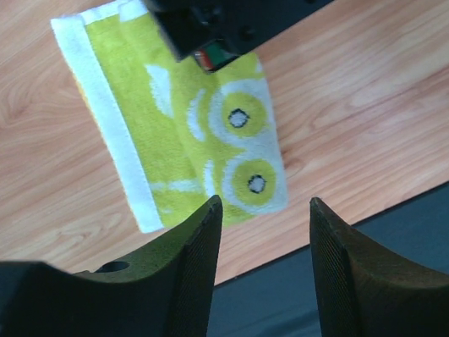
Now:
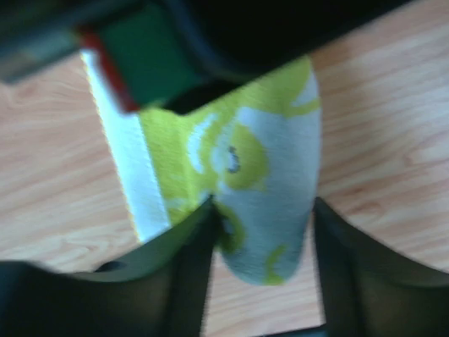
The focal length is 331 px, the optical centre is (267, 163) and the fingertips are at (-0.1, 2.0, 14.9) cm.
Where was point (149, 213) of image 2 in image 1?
[140, 195]
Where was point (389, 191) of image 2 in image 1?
[305, 149]
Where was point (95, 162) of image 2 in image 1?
[83, 162]
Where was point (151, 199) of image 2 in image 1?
[141, 184]
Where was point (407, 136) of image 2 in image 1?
[310, 110]
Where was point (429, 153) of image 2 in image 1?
[325, 119]
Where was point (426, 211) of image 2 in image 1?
[331, 159]
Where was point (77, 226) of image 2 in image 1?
[71, 218]
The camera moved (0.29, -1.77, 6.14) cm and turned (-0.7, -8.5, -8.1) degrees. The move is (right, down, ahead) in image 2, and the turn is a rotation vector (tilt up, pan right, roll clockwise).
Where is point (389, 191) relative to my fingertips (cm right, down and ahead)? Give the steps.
In image 1: (305, 149)
Lens distortion: small
Corrected for the turn = (305, 149) rotated by (0.7, 8.5, 8.1) degrees = (358, 154)
Parallax in y = 154 - 191 = -37 px
Pixels from centre = 154 - 163 = -9 px
Depth = (focal length * move down - pixels from centre * move ahead) / parallax = (331 * (-1.77) - (-9) * 6.14) / (-37) = (-585.87 - (-55.26)) / (-37) = -530.61 / (-37) = 14.3 cm
Right of the camera = (x - centre x) * depth / focal length = (389 - 267) * 14.3 / 331 = 5.3 cm
Down from the camera = (y - centre y) * depth / focal length = (191 - 163) * 14.3 / 331 = 1.2 cm
Offset = (right, down, depth) - fingertips = (5.3, 1.2, 14.3) - (-0.1, 2.0, 14.9) = (5.4, -0.8, -0.6) cm
Is that point where the fingertips would close? no
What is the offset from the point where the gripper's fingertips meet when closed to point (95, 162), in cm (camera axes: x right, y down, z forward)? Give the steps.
In image 1: (83, 162)
Lens distortion: small
Corrected for the turn = (83, 162) rotated by (0.7, 8.5, 8.1) degrees = (145, 137)
Parallax in x = 145 - 95 = 50 px
Pixels from centre = 145 - 267 = -122 px
Depth = (focal length * move right - pixels from centre * move ahead) / parallax = (331 * 0.29 - (-122) * 6.14) / 50 = (95.99 - (-749.08)) / 50 = 845.07 / 50 = 16.9 cm
Right of the camera = (x - centre x) * depth / focal length = (95 - 267) * 16.9 / 331 = -8.8 cm
Down from the camera = (y - centre y) * depth / focal length = (162 - 163) * 16.9 / 331 = -0.1 cm
Offset = (right, down, depth) - fingertips = (-8.8, -0.1, 16.9) - (-0.1, 2.0, 14.9) = (-8.7, -2.1, 2.0) cm
Is that point where the fingertips would close? no
